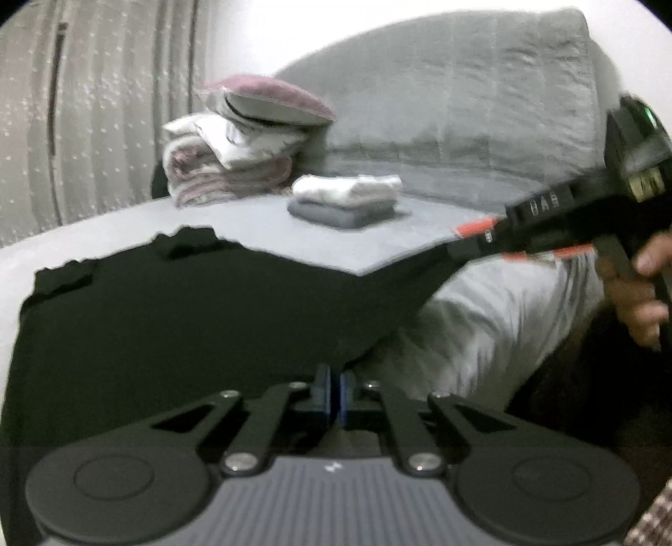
> Guess the length of the white cloth seen at (344, 192). Answer in millimetres. Roughly is fine. Use a full sentence.
The object referred to as the white cloth seen at (344, 192) is roughly 220 millimetres long.
> Depth to the grey quilted headboard seen at (479, 107), please. Answer in millimetres. Roughly is fine. Use a full sentence.
The distance between the lens and the grey quilted headboard seen at (479, 107) is 603 millimetres.
> Find the real distance, not the image one, between the white cloth seen at (344, 192) and the black garment seen at (127, 336). Answer in millimetres. Roughly is fine. Use a full sentence.
From the white cloth seen at (344, 192) to the black garment seen at (127, 336) it is 425 millimetres.
> What's farther from the viewpoint: the mauve pillow seen at (257, 97) or the black garment seen at (127, 336)? Use a full sentence.
When the mauve pillow seen at (257, 97) and the black garment seen at (127, 336) are compared by camera distance, the farther is the mauve pillow.
